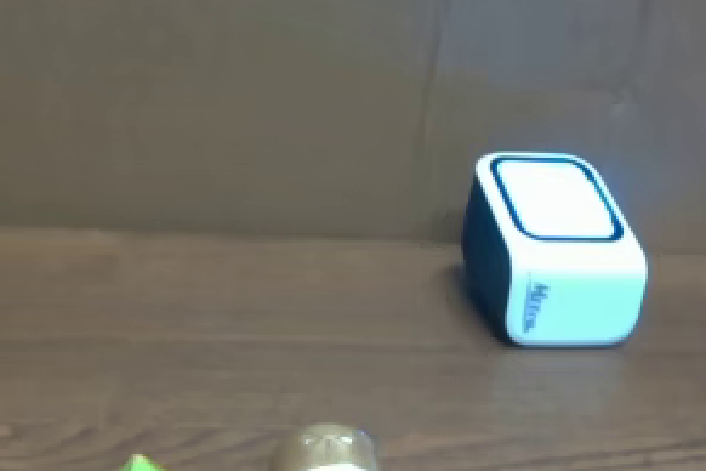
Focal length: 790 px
Q1. What's the grasp width for the small white box-shaped scanner @ [554, 251] (centimetres)? Reply in plain English.
A1. Probably around 11.0 centimeters.

